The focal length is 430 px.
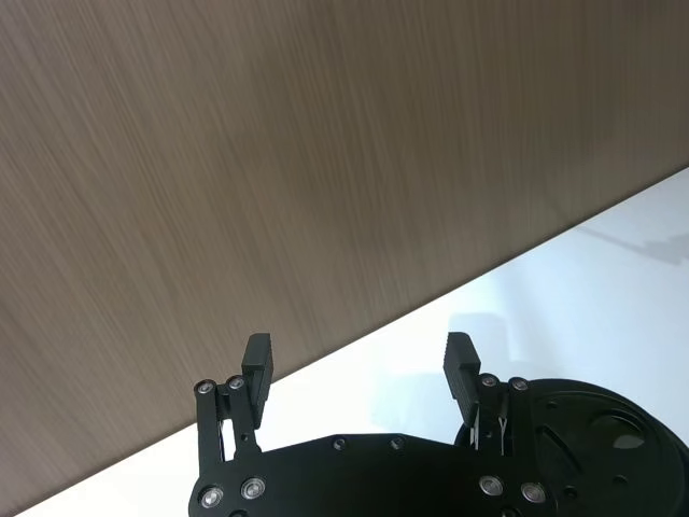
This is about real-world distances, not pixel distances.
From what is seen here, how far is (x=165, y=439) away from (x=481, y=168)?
41.2cm

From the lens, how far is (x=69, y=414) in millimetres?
345

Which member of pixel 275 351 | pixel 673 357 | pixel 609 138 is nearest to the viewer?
pixel 673 357

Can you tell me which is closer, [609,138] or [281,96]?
[281,96]

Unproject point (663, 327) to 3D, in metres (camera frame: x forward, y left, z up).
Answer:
(0.346, -0.265, -0.056)

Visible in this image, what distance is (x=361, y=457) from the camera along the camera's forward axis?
0.123 m

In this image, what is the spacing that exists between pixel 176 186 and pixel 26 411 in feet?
0.701

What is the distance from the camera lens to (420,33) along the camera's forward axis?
37.6 centimetres

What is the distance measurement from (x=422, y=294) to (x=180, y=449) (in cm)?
28.2

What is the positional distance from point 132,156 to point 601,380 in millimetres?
386

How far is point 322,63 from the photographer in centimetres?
34.7

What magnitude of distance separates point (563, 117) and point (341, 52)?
284mm

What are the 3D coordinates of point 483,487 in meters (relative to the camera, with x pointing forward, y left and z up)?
(0.114, -0.038, -0.061)

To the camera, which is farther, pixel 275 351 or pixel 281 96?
pixel 275 351

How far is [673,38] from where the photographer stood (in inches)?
20.27

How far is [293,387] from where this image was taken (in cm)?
40.5

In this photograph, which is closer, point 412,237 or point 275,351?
point 275,351

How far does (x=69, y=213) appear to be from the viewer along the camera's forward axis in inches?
11.94

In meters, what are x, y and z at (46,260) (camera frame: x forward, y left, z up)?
(0.306, 0.216, 0.000)

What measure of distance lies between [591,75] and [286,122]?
0.367 meters

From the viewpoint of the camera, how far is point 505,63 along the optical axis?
1.391 feet

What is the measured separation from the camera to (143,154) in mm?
312

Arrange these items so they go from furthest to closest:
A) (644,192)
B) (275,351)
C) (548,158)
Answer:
1. (644,192)
2. (548,158)
3. (275,351)
